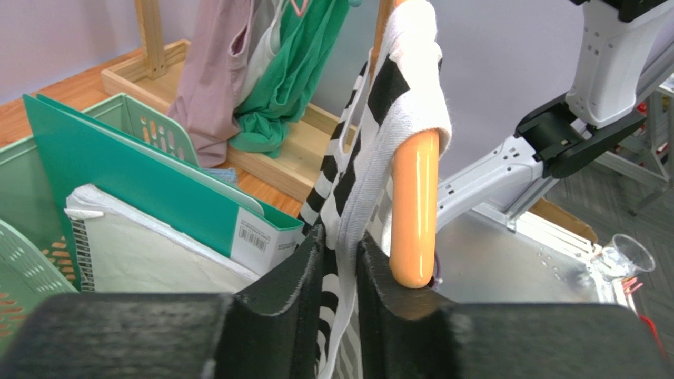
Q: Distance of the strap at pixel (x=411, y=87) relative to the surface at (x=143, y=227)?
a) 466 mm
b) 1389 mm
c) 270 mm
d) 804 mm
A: c
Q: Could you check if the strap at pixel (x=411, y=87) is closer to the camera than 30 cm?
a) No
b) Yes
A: b
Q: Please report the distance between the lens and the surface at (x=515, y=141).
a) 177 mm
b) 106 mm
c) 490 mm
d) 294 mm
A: c
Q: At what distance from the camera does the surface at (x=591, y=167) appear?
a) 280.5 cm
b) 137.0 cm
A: a
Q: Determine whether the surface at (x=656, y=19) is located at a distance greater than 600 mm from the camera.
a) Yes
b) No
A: b
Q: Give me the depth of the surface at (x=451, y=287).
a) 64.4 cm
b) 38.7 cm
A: a
